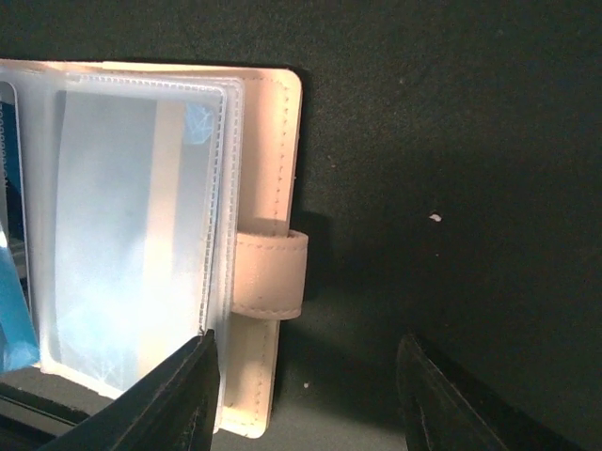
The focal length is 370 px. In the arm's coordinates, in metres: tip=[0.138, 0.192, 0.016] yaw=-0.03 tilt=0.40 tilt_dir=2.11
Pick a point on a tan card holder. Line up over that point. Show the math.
Tan card holder: pixel (270, 251)
Going straight down, the gripper lands at: (315, 337)
Gap right in the picture ≈ -0.010 m
Gap up in the picture ≈ 0.027 m
Picture right, in the arm's axes = (cos(yaw), sin(yaw)) = (cos(-0.03), sin(-0.03)) = (1.000, -0.030)
Picture up, in the arm's axes = (-sin(yaw), cos(yaw)) = (0.030, 1.000)
Move = gap right × picture right + gap up × picture up = -0.010 × (1.000, -0.030) + 0.027 × (0.030, 1.000) = (-0.009, 0.027) m
Target = tip + move = (0.138, 0.192) + (-0.009, 0.027) = (0.129, 0.219) m
Length of the move = √((-0.009)² + 0.027²) = 0.028 m
Lined up to begin with (within 0.02 m)? 0.028 ≥ 0.02, so no
